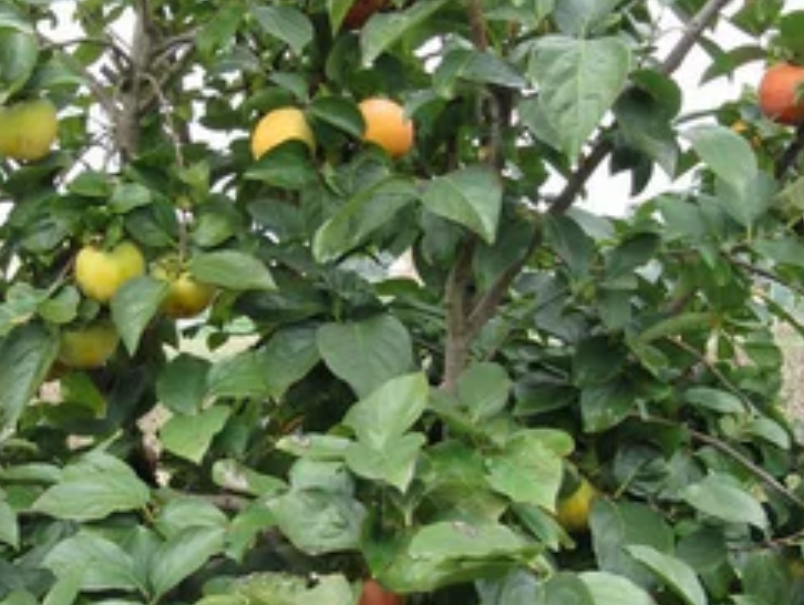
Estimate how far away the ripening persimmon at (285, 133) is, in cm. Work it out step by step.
Edge pixels: (249, 141), (311, 127)
Real span ≈ 6.5 cm
Span in the image = √((311 - 249)² + (141 - 127)²) = 64 px
Focal length ≈ 1430 px
Depth = focal length · real span / span in the image = 1430 · 6.5 / 64 = 145.2 cm
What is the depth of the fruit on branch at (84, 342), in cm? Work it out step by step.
Edge pixels: (59, 345), (119, 345)
Real span ≈ 5.9 cm
Span in the image = 119 - 59 = 60 px
Depth = focal length · real span / span in the image = 1430 · 5.9 / 60 = 140.6 cm
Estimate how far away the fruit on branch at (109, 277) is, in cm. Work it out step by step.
Edge pixels: (72, 270), (145, 270)
Real span ≈ 7.0 cm
Span in the image = 145 - 72 = 73 px
Depth = focal length · real span / span in the image = 1430 · 7.0 / 73 = 137.1 cm
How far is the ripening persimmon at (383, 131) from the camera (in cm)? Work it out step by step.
Edge pixels: (387, 97), (387, 155)
Real span ≈ 5.9 cm
Span in the image = 155 - 97 = 58 px
Depth = focal length · real span / span in the image = 1430 · 5.9 / 58 = 145.5 cm
